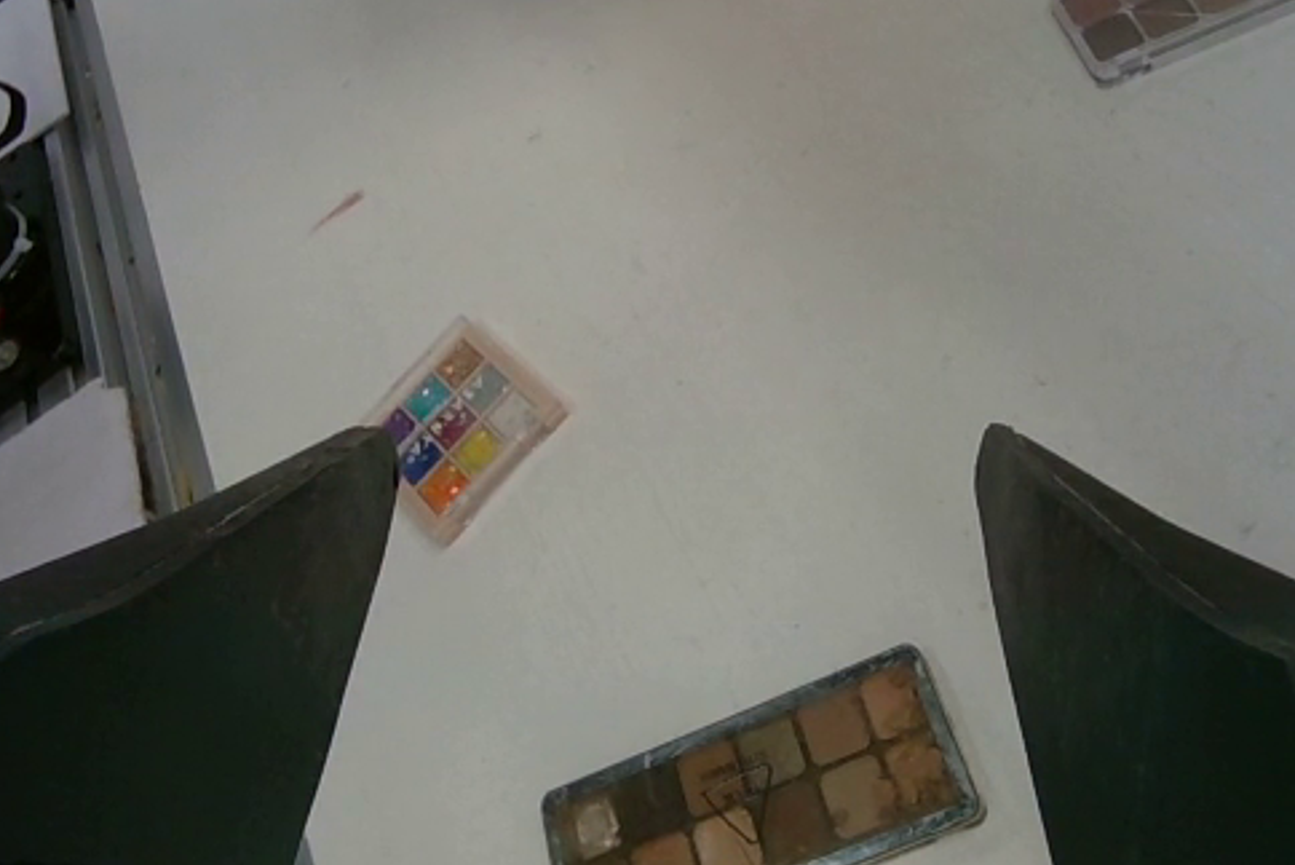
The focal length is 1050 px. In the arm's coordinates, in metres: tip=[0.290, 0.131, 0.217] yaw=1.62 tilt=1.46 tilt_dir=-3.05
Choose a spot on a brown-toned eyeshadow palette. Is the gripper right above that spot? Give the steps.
Brown-toned eyeshadow palette: at (830, 777)
Spot straight below the gripper: (918, 735)
Offset right in the image ≈ -0.027 m
Offset up in the image ≈ -0.011 m
Image right, in the arm's axes = (cos(yaw), sin(yaw)) = (cos(1.62), sin(1.62)) = (-0.049, 0.999)
Image up, in the arm's axes = (-sin(yaw), cos(yaw)) = (-0.999, -0.049)
Move = offset right · image right + offset up · image up = -0.027 · (-0.049, 0.999) + (-0.011) · (-0.999, -0.049) = (0.012, -0.026) m
Goal = tip + move = (0.290, 0.131) + (0.012, -0.026) = (0.302, 0.105) m
Distance to move = √(0.012² + (-0.026)²) = 0.029 m
Lined up (within 0.02 m)? 0.029 ≥ 0.02, so no
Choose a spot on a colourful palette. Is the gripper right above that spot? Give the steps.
Colourful palette: at (469, 411)
Spot straight below the gripper: (918, 735)
Offset right in the image ≈ -0.172 m
Offset up in the image ≈ 0.136 m
Image right, in the arm's axes = (cos(yaw), sin(yaw)) = (cos(1.62), sin(1.62)) = (-0.049, 0.999)
Image up, in the arm's axes = (-sin(yaw), cos(yaw)) = (-0.999, -0.049)
Move = offset right · image right + offset up · image up = -0.172 · (-0.049, 0.999) + 0.136 · (-0.999, -0.049) = (-0.127, -0.178) m
Goal = tip + move = (0.290, 0.131) + (-0.127, -0.178) = (0.163, -0.047) m
Distance to move = √((-0.127)² + (-0.178)²) = 0.219 m
Lined up (within 0.02 m)? 0.219 ≥ 0.02, so no
